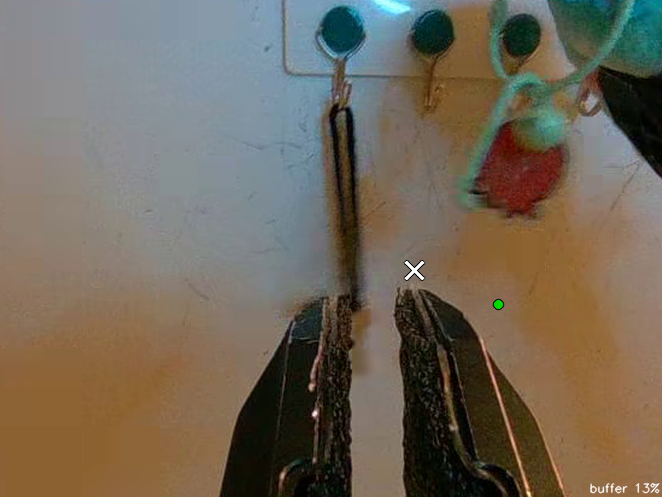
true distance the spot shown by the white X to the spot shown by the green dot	0.050 m
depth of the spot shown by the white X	0.247 m
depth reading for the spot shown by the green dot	0.257 m
